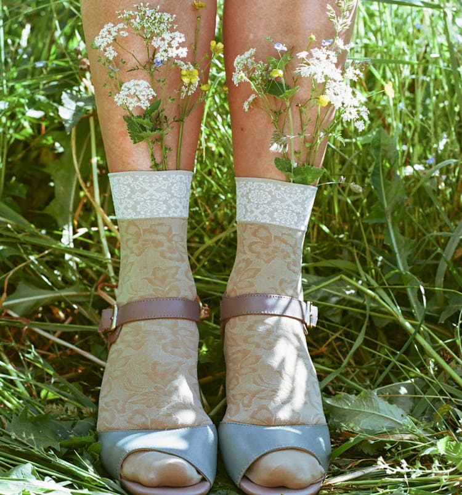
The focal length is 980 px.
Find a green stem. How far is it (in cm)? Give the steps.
Position in the image: (97, 195)
Endpoints: (90, 116), (111, 278)
Size in the image = √((111 - 90)² + (278 - 116)²) = 163 px
True size ≈ 17.2 cm
Distance from the camera = focal length × true size / size in the image = 980 × 17.2 / 163 = 103.4 cm
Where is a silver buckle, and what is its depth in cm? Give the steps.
Position in the image: (310, 317)
Endpoints: (307, 335), (310, 301)
Size in the image = √((310 - 307)² + (335 - 301)²) = 34 px
True size ≈ 2.9 cm
Distance from the camera = focal length × true size / size in the image = 980 × 2.9 / 34 = 83.6 cm
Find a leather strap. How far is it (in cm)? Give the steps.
Position in the image: (146, 313)
Endpoints: (99, 323), (199, 303)
Size in the image = √((199 - 99)² + (323 - 303)²) = 102 px
True size ≈ 8.6 cm
Distance from the camera = focal length × true size / size in the image = 980 × 8.6 / 102 = 82.6 cm
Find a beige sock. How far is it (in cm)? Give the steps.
Position in the image: (154, 343)
Endpoints: (151, 173), (154, 484)
Size in the image = √((154 - 151)² + (484 - 173)²) = 311 px
True size ≈ 26.0 cm
Distance from the camera = focal length × true size / size in the image = 980 × 26.0 / 311 = 81.9 cm
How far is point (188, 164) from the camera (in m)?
0.863
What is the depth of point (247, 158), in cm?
84.6
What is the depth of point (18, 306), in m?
0.966
